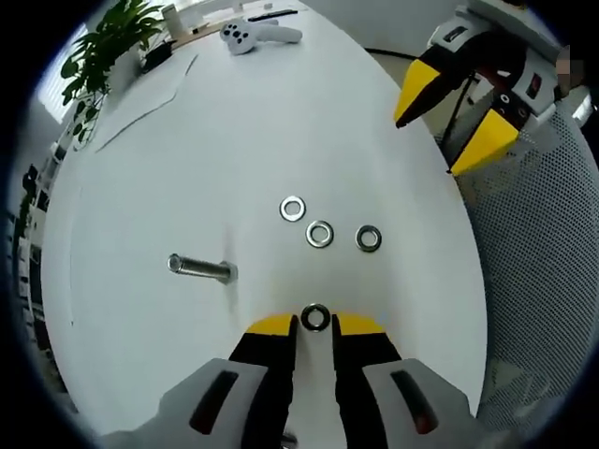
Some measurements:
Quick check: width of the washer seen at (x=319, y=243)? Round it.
About 2 centimeters.
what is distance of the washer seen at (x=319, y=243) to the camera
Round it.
14 centimeters or so.
